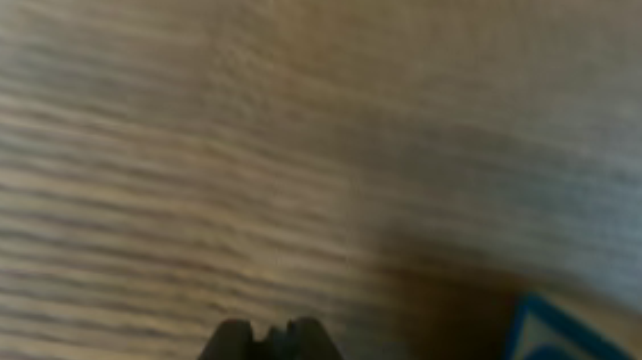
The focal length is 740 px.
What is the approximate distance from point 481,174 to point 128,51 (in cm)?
5.5

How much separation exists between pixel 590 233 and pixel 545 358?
0.077ft

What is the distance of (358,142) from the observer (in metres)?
0.11

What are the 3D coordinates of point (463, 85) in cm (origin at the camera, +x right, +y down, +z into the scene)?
(2.1, -1.4, 11.1)

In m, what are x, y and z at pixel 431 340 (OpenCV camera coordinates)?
(0.017, 0.024, 0.117)

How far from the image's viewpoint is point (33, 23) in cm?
9.7

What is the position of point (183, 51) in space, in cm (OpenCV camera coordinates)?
(-2.0, -1.8, 10.2)

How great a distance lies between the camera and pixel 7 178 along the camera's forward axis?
3.94 inches

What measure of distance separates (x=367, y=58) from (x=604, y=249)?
1.93 inches

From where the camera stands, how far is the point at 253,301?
110mm

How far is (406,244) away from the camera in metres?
0.11

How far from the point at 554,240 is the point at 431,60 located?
35 mm

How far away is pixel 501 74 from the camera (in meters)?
0.11

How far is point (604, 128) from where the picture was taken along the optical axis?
11.7 centimetres

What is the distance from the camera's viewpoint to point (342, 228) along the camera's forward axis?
11.1cm

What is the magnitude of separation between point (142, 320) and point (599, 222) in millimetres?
72

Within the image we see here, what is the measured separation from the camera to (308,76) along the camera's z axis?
0.11m

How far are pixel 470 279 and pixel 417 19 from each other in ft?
0.13
